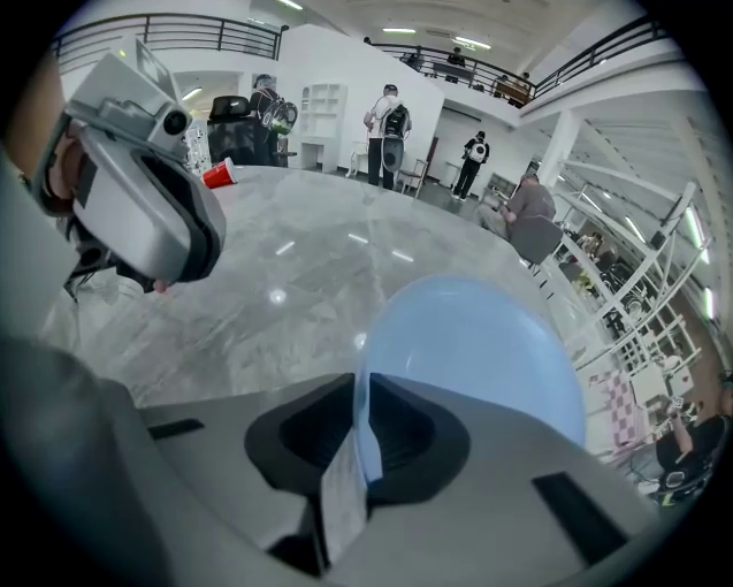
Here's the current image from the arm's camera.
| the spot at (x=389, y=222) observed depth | 31.6 cm |
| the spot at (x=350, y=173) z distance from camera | 315.4 cm |
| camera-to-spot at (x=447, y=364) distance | 13.4 cm |
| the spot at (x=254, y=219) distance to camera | 25.5 cm |
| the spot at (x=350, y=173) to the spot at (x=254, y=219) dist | 375.2 cm |
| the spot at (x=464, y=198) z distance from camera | 370.3 cm |
